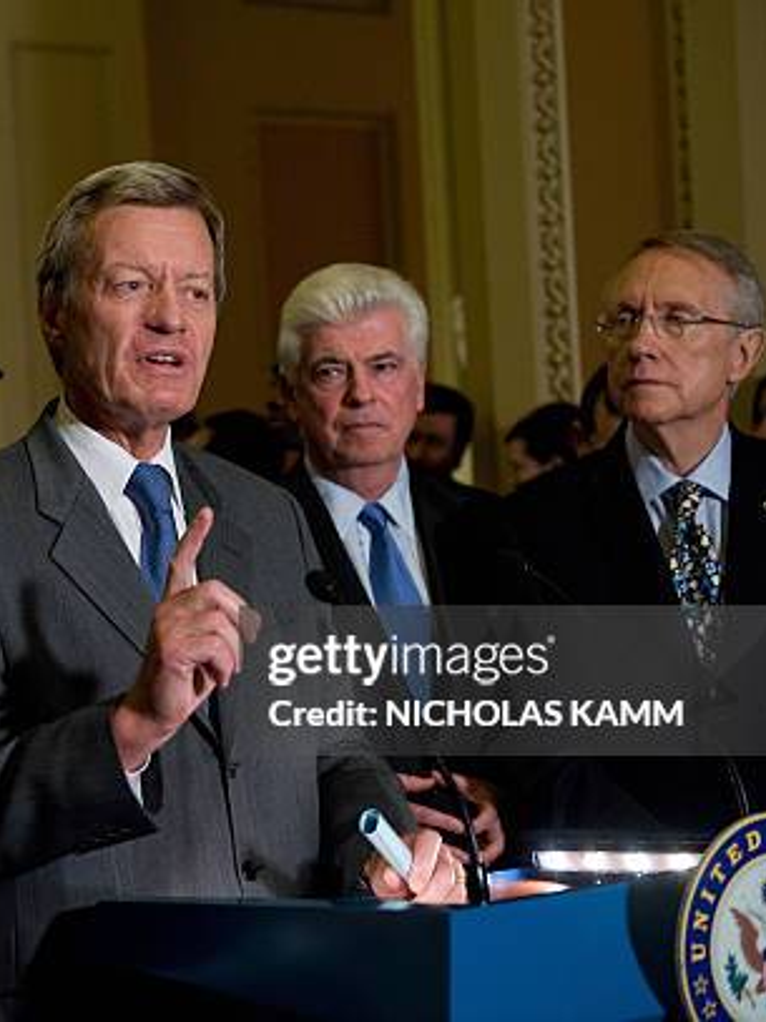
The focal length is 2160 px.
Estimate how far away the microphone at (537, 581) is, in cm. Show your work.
Edges: (500, 546), (571, 605)
Physical size across the view ≈ 10.0 cm
Apparent size = √((571 - 500)² + (605 - 546)²) = 92 px
Distance = focal length · physical size / apparent size = 2160 · 10.0 / 92 = 234.8 cm
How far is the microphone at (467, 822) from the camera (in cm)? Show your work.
Edges: (447, 763), (483, 904)
Physical size across the view ≈ 12.5 cm
Apparent size = √((483 - 447)² + (904 - 763)²) = 146 px
Distance = focal length · physical size / apparent size = 2160 · 12.5 / 146 = 184.9 cm
